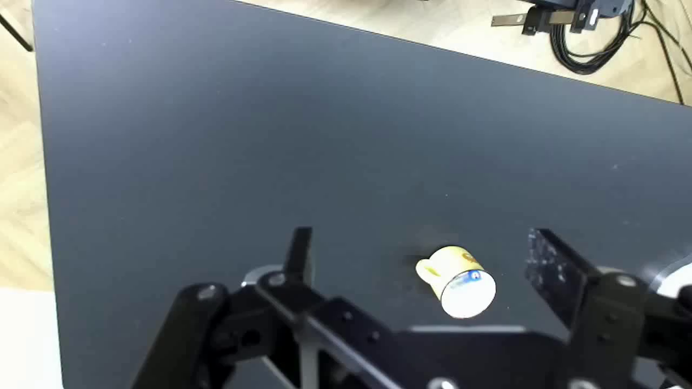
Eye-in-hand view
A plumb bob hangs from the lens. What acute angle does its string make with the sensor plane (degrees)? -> 64
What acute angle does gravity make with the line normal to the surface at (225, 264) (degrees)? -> 0
